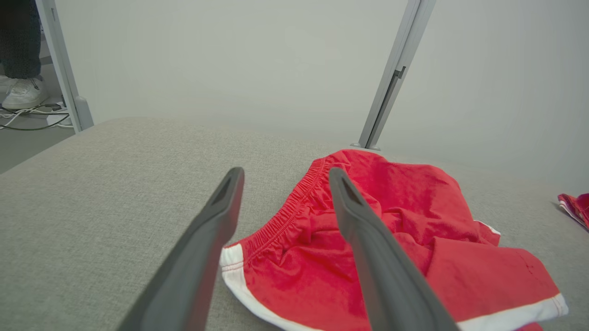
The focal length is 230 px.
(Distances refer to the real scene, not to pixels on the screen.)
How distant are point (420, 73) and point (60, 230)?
0.813 meters

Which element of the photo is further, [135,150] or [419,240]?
[135,150]

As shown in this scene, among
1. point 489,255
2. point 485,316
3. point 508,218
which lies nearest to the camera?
point 485,316

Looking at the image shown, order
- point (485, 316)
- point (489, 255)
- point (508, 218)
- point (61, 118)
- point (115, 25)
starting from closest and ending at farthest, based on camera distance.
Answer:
point (485, 316), point (489, 255), point (508, 218), point (115, 25), point (61, 118)

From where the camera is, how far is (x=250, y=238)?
0.622 feet

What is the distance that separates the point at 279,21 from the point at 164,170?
513 mm

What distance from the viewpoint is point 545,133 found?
70.4cm

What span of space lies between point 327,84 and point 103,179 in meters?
0.590

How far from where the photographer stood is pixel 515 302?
0.167m

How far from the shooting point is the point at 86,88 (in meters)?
0.770

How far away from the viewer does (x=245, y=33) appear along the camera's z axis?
0.631 m

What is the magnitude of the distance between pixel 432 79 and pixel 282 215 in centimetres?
67.6

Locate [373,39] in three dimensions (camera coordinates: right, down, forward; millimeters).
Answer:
(221, -328, 614)

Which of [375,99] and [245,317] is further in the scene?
[375,99]

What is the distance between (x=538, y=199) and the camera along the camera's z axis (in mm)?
398

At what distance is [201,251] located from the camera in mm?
66

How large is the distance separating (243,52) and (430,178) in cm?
60.0

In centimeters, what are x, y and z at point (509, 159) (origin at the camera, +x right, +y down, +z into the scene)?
(75.9, 0.2, 76.4)

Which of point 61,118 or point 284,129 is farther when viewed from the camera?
point 61,118

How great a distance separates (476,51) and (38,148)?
169.0cm

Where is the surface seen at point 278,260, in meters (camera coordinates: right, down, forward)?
(-0.013, 0.091, 0.200)

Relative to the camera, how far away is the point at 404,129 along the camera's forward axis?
2.467 feet

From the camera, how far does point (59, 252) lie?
196 millimetres
